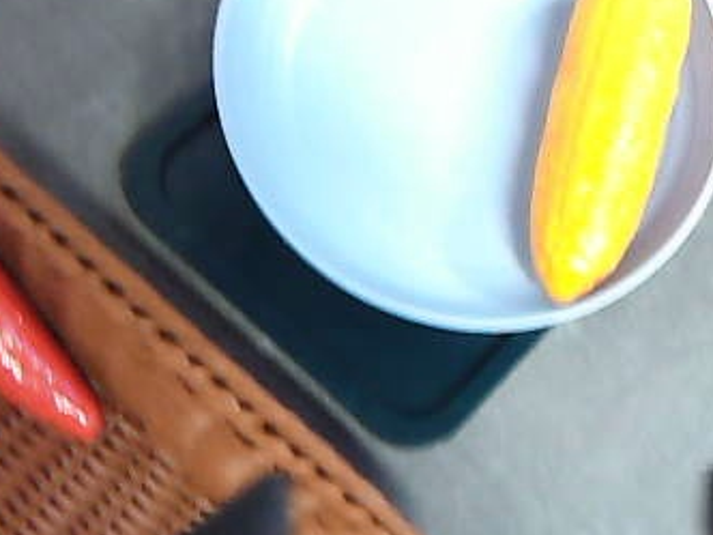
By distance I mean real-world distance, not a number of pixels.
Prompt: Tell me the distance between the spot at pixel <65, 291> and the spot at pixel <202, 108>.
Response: Around 99 mm, point to point.

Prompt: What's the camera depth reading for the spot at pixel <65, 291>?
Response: Close to 330 mm.

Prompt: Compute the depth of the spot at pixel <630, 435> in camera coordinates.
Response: I'd estimate 378 mm.

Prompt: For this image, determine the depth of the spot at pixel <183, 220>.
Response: Depth: 384 mm.

